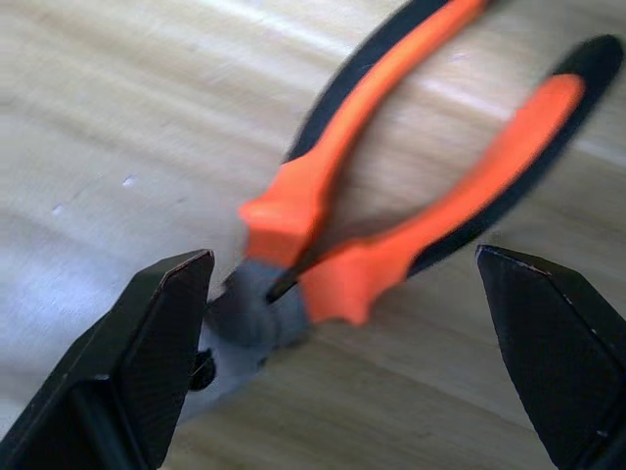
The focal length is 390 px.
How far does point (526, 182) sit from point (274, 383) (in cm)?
8.9

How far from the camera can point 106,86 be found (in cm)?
11.4

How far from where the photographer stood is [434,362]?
0.374 ft

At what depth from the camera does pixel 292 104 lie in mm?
110

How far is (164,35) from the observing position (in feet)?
0.36

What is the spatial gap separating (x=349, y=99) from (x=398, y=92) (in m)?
0.02

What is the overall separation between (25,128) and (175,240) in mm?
57

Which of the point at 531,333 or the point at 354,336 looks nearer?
the point at 531,333

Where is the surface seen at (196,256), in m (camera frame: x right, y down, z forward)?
(-0.025, 0.005, 0.086)

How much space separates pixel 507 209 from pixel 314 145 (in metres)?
0.05

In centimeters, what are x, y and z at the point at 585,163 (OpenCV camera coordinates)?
(7.5, -1.9, 10.3)

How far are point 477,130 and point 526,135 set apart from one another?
12 millimetres

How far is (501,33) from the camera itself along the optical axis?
10.1 cm

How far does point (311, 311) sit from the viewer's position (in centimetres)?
9.6

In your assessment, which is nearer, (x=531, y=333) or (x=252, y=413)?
(x=531, y=333)

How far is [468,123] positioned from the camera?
0.10 meters

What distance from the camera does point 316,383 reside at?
0.384ft

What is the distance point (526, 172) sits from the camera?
97mm

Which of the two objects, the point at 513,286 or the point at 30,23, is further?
the point at 30,23

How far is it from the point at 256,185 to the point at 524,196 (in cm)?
7.2

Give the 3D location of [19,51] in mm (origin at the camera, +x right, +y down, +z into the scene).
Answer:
(-85, -53, 113)
